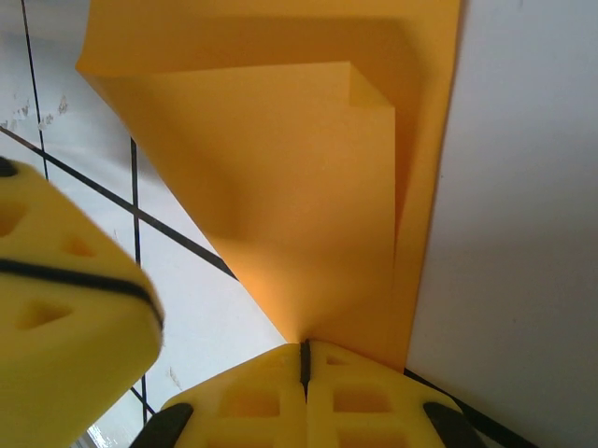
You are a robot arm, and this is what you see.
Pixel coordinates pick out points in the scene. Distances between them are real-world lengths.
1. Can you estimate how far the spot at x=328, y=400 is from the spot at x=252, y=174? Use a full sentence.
The Euclidean distance from the spot at x=252, y=174 to the spot at x=328, y=400 measures 0.048 m.
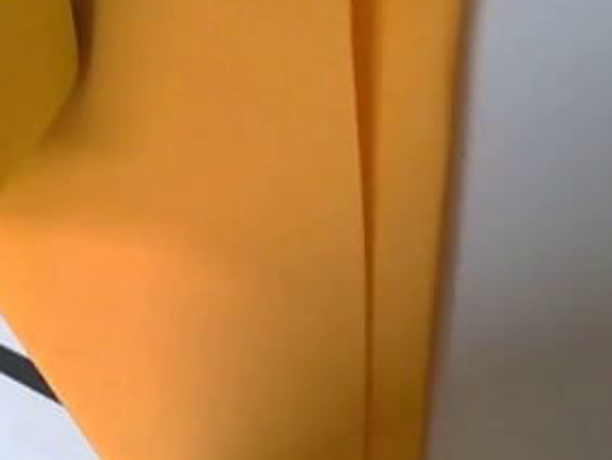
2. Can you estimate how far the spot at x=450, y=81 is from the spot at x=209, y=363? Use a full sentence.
The Euclidean distance from the spot at x=209, y=363 to the spot at x=450, y=81 measures 0.036 m.
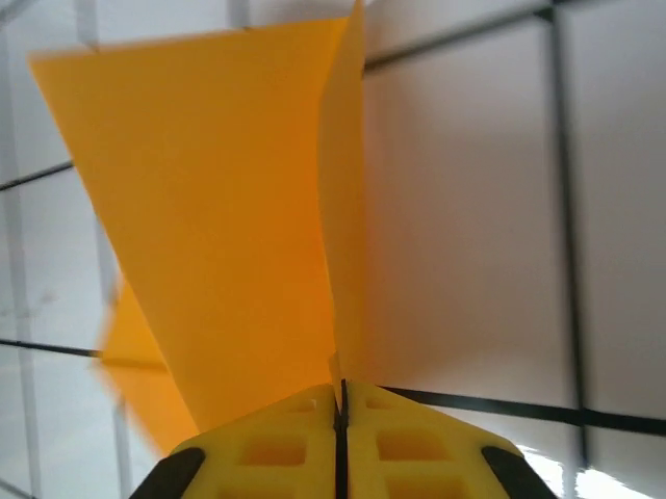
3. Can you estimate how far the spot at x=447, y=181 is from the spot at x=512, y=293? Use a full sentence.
The Euclidean distance from the spot at x=512, y=293 to the spot at x=447, y=181 measures 0.035 m.
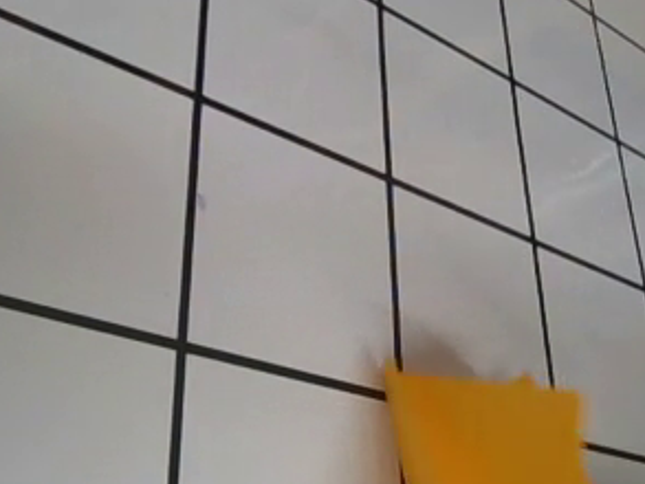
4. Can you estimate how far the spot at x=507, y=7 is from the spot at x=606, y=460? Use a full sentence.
The Euclidean distance from the spot at x=606, y=460 to the spot at x=507, y=7 measures 0.262 m.
